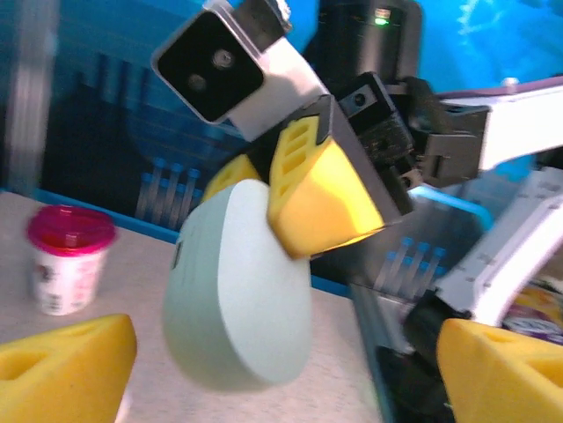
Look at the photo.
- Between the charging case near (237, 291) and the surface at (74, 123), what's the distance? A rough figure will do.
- 76 centimeters
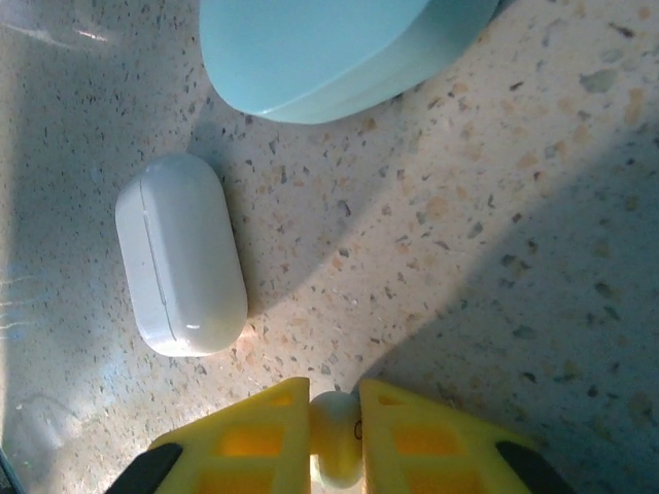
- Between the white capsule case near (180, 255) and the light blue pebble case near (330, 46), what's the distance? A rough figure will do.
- 7 centimeters
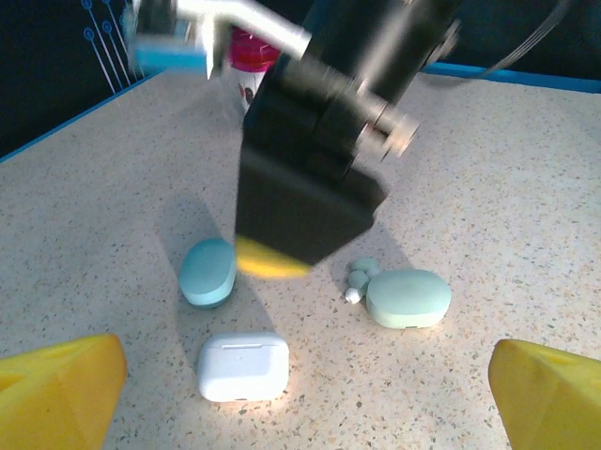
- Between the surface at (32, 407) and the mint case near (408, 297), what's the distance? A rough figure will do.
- 23 centimeters
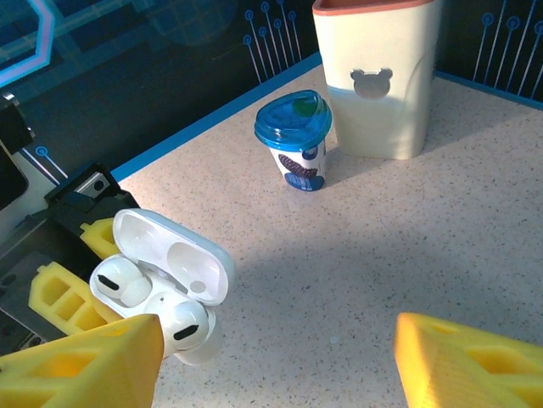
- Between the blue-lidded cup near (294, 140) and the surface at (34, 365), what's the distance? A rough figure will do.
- 35 centimeters
